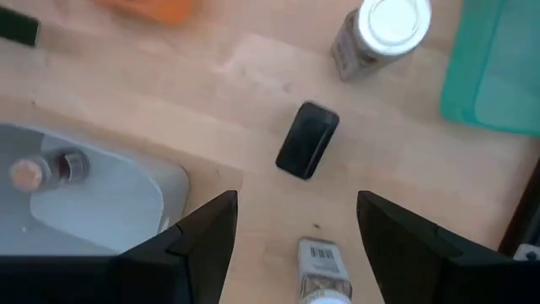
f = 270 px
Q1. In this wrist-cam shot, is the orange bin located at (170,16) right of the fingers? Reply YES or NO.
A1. NO

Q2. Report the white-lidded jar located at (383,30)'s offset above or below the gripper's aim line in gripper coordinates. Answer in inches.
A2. up: 2.7 in

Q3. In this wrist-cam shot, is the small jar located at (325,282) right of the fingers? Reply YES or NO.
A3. YES

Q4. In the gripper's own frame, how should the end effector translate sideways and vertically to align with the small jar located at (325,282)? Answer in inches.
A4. right: 1.3 in / down: 4.8 in

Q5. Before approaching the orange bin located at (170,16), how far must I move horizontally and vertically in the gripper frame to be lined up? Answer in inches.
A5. left: 4.4 in / up: 3.5 in

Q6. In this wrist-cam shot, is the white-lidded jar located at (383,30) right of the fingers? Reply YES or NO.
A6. YES

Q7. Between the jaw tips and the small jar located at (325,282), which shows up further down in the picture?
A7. the small jar located at (325,282)

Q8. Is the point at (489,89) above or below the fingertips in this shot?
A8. above

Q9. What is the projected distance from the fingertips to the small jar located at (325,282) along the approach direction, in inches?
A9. approx. 3.0 in

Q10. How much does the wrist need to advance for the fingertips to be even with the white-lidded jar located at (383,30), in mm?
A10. approx. 90 mm

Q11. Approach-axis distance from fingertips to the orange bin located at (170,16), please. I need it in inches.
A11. approx. 8.0 in

